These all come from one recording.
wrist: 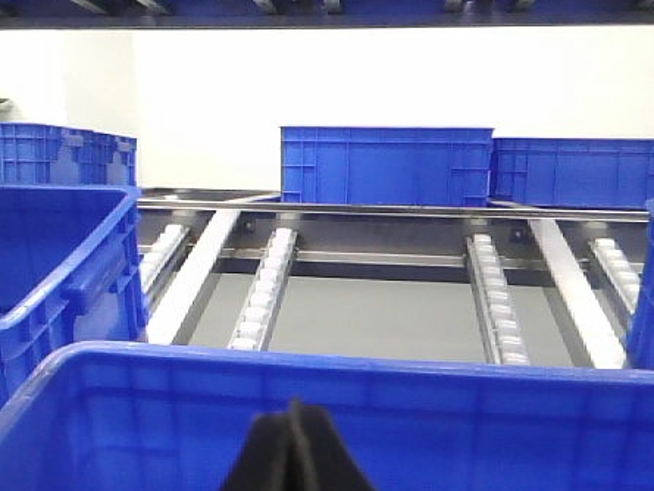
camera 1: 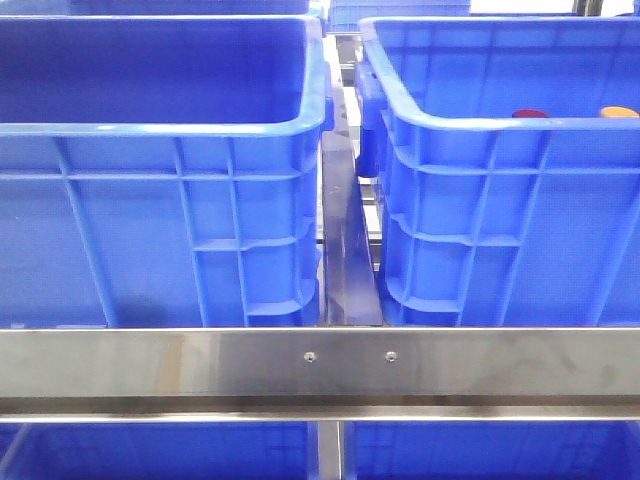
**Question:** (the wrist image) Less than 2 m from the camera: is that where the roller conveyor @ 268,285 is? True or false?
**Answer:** true

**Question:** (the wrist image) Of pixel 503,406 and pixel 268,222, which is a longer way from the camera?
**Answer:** pixel 268,222

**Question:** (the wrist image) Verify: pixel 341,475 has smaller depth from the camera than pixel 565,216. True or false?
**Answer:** true

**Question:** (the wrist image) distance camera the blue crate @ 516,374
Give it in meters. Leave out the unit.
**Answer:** 0.464

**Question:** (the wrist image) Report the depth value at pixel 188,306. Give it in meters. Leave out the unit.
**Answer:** 0.856

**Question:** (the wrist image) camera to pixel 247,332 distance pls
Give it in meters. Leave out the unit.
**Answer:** 0.835

